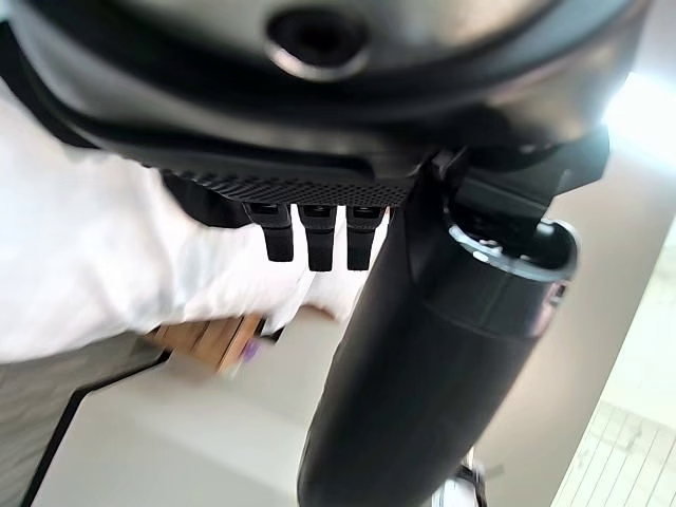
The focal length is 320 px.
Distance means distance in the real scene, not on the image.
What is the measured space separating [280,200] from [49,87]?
5.8 cm

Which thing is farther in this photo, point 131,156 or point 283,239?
point 283,239

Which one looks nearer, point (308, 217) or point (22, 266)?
point (308, 217)

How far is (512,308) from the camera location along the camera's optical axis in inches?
2.61

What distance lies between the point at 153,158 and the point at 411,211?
5.5cm

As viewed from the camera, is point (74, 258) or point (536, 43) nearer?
point (536, 43)

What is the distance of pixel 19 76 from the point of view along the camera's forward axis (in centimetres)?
15.9

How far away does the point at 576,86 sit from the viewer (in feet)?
0.158

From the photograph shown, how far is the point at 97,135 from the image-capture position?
0.058m

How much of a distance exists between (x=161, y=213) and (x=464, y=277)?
1.079 feet

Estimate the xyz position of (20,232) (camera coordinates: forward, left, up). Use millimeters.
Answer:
(195, 204, 20)

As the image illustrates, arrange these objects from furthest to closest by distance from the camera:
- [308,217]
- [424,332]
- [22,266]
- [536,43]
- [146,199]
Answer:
1. [146,199]
2. [22,266]
3. [308,217]
4. [424,332]
5. [536,43]

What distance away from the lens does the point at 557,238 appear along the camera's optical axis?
0.240 ft

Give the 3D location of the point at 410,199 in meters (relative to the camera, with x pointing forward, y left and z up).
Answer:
(0.080, -0.014, 0.017)

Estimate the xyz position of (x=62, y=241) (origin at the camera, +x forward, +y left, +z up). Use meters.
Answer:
(0.225, 0.204, 0.017)

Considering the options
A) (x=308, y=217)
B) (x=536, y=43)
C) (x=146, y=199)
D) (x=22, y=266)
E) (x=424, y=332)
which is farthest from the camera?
(x=146, y=199)

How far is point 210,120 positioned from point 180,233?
349 millimetres

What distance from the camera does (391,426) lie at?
0.084m

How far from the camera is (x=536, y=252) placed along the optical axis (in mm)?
72

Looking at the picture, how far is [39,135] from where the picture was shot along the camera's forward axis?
181 mm

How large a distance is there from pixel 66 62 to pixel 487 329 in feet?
0.285

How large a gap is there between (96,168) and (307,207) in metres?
0.189

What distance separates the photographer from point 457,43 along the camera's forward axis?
46mm
